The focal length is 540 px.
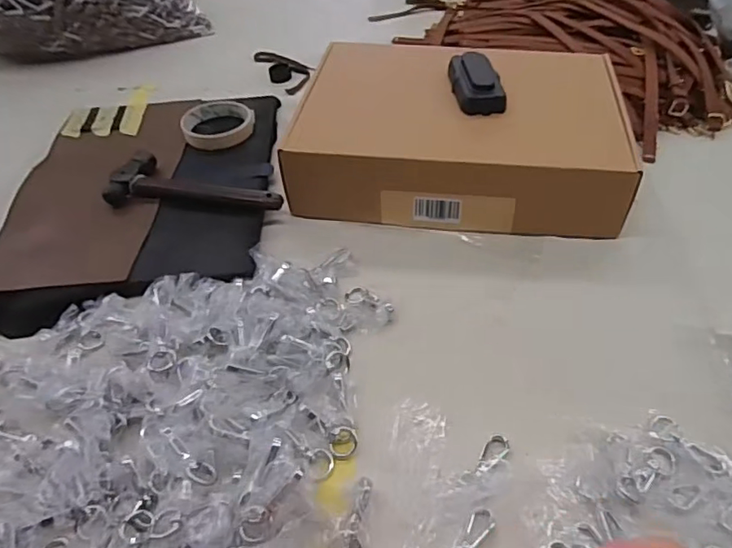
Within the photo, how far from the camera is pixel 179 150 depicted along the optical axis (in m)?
0.696

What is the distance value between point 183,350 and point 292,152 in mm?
223

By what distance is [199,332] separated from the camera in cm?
47.9

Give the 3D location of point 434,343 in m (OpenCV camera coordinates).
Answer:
(0.063, 0.063, 0.492)

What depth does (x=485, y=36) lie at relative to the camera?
85.4cm

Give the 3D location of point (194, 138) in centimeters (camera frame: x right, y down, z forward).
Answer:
(-21.0, -16.7, 68.9)

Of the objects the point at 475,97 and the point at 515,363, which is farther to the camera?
the point at 475,97

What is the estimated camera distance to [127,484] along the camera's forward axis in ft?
1.300

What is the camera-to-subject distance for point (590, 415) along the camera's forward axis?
42.1 cm

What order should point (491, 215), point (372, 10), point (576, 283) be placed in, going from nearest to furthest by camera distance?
point (576, 283), point (491, 215), point (372, 10)

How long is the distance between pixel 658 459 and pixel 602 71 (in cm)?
45.5

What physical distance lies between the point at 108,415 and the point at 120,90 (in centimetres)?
57.7

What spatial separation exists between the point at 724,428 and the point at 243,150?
1.944ft

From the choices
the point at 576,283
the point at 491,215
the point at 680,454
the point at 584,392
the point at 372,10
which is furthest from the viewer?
the point at 372,10

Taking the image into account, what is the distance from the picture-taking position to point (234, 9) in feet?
3.376

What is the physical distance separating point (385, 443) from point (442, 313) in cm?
14.5

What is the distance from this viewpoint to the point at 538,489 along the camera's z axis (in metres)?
0.377

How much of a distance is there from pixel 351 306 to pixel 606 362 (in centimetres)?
23.0

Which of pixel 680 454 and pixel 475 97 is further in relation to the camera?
pixel 475 97

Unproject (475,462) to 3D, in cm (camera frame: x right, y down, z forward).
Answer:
(8.3, 14.1, 40.3)

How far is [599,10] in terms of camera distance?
0.836m

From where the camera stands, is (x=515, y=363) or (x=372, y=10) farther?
(x=372, y=10)

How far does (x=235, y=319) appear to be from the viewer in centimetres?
47.8
